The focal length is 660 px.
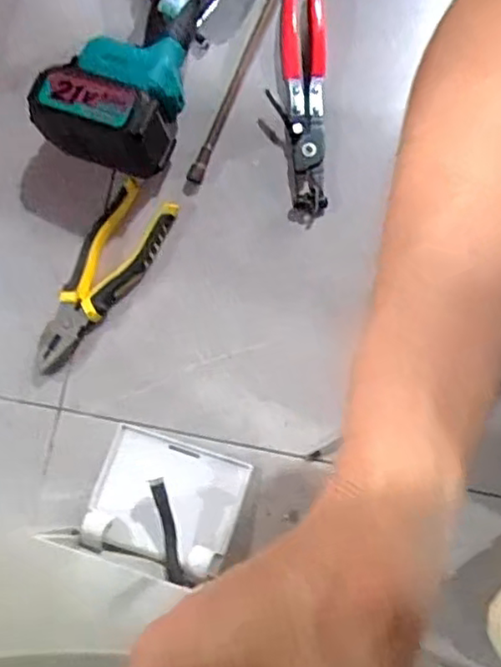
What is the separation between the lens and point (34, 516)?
54.5 cm

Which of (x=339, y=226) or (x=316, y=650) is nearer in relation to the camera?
(x=316, y=650)

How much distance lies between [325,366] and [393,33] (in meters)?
0.313

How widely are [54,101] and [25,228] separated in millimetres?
115

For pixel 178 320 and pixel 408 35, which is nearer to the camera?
pixel 178 320

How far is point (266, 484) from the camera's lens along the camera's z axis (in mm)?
539

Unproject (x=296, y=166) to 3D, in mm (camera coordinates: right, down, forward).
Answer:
(39, -141, 568)

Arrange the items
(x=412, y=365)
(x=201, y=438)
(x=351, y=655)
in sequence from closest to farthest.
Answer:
(x=351, y=655), (x=412, y=365), (x=201, y=438)

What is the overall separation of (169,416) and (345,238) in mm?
217

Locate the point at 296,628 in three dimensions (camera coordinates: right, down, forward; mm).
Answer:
(12, 79, 172)

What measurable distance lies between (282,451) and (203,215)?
21.4 centimetres

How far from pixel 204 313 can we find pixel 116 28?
27.8 cm

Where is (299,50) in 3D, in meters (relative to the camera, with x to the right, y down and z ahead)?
(0.040, -0.234, 0.558)

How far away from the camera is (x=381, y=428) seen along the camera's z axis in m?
0.192

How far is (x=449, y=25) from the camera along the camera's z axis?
0.261 m

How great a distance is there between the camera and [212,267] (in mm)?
581

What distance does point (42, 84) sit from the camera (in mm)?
501

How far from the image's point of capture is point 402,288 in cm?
22.0

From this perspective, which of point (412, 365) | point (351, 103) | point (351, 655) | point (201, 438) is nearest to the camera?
point (351, 655)

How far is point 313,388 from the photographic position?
1.843 feet

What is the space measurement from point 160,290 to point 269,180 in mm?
138

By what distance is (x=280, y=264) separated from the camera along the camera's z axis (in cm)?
58.6

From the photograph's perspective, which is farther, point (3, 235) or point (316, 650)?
point (3, 235)
